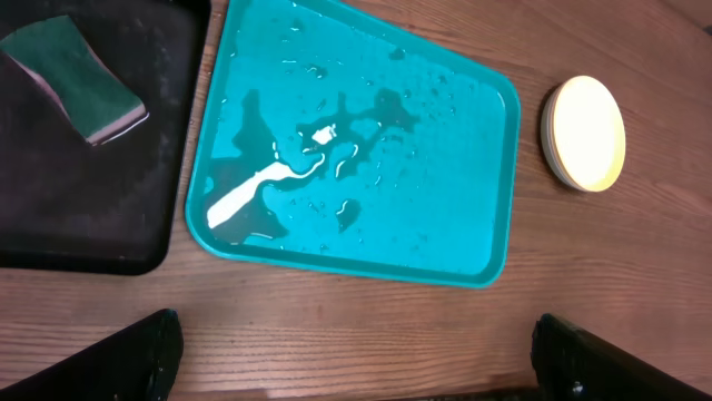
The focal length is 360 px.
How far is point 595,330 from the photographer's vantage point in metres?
0.599

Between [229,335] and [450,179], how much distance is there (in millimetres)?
324

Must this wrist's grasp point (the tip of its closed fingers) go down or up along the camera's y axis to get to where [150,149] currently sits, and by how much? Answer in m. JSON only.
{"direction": "up", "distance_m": 0.082}

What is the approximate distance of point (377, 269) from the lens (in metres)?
0.428

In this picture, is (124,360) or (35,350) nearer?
(124,360)

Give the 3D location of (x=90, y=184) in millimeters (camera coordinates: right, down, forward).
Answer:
(-236, -15, 317)

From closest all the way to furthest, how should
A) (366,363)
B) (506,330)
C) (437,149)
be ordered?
1. (366,363)
2. (437,149)
3. (506,330)

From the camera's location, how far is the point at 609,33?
0.651 m

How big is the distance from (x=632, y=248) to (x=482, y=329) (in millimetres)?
374

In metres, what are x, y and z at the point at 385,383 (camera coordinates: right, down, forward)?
(0.034, 0.221, 0.436)

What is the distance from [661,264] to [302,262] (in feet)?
2.348

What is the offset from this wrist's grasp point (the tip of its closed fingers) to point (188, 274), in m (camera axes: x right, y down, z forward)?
(-0.164, 0.038, 0.256)

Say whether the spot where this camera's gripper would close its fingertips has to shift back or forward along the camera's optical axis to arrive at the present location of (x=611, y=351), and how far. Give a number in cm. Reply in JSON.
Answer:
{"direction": "back", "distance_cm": 2.3}

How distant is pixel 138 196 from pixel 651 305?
850mm

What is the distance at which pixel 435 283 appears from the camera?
0.452 meters

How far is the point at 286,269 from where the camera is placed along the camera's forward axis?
392 millimetres

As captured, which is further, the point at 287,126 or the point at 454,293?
the point at 454,293

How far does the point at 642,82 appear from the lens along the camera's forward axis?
0.690 m

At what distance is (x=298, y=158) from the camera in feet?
1.304

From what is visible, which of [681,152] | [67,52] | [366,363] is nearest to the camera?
[67,52]

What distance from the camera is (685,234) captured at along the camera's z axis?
0.732 metres

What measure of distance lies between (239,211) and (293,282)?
0.096 m

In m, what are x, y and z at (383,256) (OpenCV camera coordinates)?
(0.031, 0.067, 0.438)

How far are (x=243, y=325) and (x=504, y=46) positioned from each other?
523 millimetres

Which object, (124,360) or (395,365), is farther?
(395,365)

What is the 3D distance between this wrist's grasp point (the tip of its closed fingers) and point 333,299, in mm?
329

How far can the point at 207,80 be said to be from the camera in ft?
1.184
